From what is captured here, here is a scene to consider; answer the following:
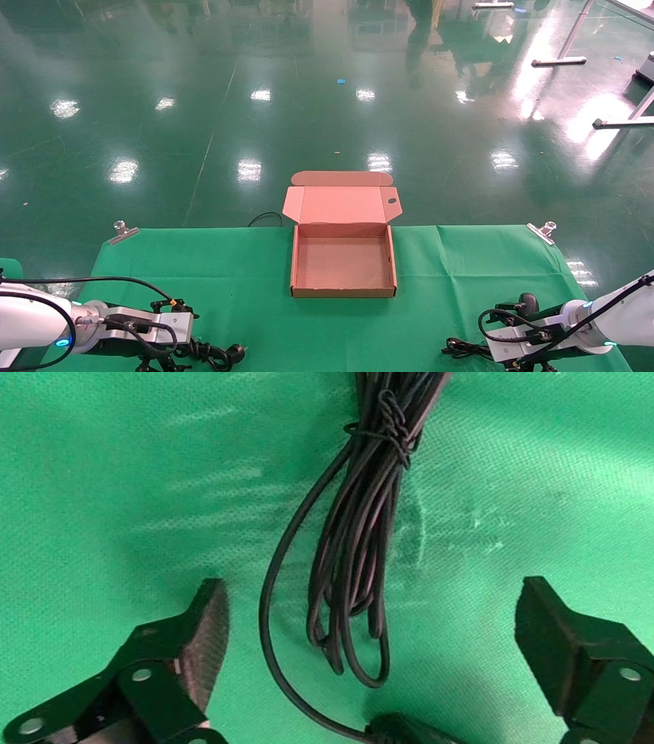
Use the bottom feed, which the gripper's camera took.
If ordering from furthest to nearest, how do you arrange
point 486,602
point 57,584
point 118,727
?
point 486,602, point 57,584, point 118,727

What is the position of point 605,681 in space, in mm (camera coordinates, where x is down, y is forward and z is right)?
(25, 98, 56)

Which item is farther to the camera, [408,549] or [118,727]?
[408,549]

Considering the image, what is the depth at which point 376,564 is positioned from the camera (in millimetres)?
141

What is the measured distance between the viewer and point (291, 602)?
5.82 inches

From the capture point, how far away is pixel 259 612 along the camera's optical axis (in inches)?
5.77

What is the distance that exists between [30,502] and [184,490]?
0.120ft

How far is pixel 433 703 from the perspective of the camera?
0.560 feet

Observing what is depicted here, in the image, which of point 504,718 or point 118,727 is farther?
point 504,718

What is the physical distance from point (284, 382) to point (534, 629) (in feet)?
0.304

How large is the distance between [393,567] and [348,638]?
0.082ft

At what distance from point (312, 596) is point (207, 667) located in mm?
36

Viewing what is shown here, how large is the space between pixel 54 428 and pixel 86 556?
0.105 feet

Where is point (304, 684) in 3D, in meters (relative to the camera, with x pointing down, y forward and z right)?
(0.040, 0.158, -0.007)

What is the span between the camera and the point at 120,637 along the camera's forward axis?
0.464ft

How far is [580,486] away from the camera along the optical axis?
154 mm

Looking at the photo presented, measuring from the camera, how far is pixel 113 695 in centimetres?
10.4

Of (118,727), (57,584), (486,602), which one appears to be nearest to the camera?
(118,727)

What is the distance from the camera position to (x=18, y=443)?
0.397 feet

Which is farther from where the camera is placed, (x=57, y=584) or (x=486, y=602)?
(x=486, y=602)

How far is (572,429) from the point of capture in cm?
14.7

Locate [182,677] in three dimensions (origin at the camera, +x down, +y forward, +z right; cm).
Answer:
(2.6, 11.1, -3.2)

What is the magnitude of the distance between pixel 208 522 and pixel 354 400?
0.050m
